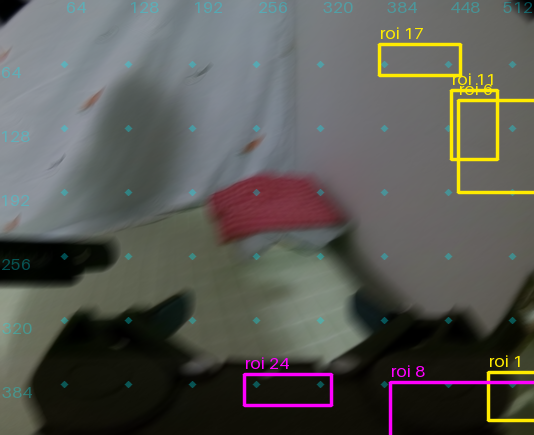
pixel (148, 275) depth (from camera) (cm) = 41.6
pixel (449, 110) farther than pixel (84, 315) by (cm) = 15.3
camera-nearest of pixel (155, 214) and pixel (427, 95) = pixel (427, 95)
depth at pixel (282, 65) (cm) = 56.0
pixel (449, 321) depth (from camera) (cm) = 6.4
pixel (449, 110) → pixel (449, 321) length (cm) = 28.5
